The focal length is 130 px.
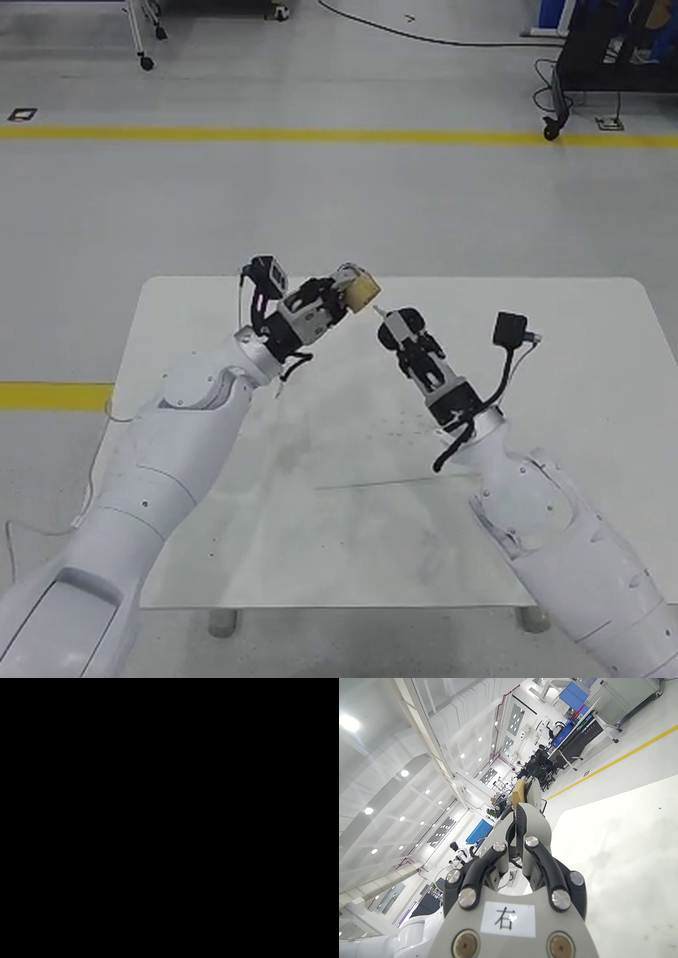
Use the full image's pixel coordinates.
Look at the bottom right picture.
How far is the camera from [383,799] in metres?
4.02

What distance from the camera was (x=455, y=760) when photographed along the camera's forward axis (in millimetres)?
6109

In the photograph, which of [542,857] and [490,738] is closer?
[542,857]

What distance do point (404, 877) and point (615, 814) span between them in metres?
8.69

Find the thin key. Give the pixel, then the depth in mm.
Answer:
(515,822), 134 mm

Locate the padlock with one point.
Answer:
(519, 793)

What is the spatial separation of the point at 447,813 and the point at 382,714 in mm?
5379

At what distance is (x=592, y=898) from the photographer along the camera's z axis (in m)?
0.29

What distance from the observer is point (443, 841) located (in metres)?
7.19

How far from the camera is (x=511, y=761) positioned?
774.4 centimetres

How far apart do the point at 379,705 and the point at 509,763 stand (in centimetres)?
603.9

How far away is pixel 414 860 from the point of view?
6.91m

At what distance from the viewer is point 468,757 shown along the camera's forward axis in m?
6.72

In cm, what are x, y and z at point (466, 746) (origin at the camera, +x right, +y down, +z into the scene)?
(-208.6, -316.7, 625.0)

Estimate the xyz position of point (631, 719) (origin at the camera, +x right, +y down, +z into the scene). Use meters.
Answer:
(2.387, -1.756, 2.234)

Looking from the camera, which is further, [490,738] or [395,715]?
[490,738]

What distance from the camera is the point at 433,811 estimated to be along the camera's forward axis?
22.143 feet

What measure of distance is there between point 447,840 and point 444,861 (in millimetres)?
1163

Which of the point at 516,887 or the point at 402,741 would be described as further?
the point at 402,741
